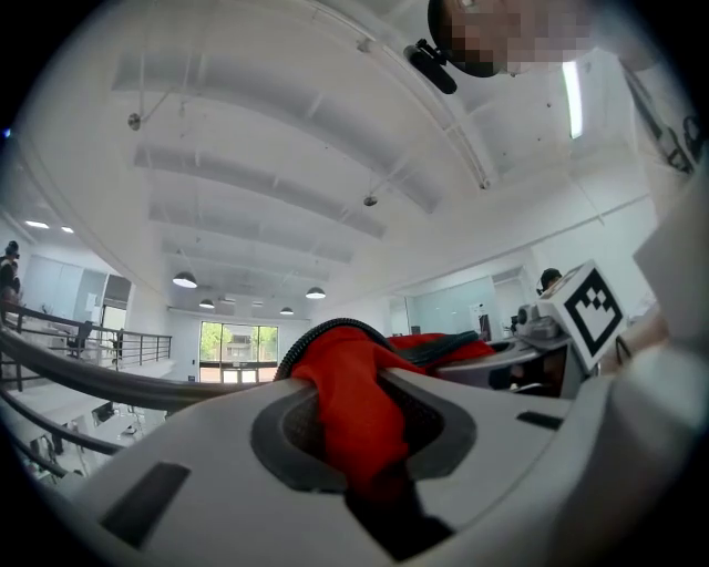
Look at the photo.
pixel 489,167 distance from lens: 6.4 feet
the white beamed ceiling at 276,167 distance from lens: 7.8 feet
pixel 199,264 distance from lens: 13.9 feet
pixel 428,258 distance from lens: 11.1 feet
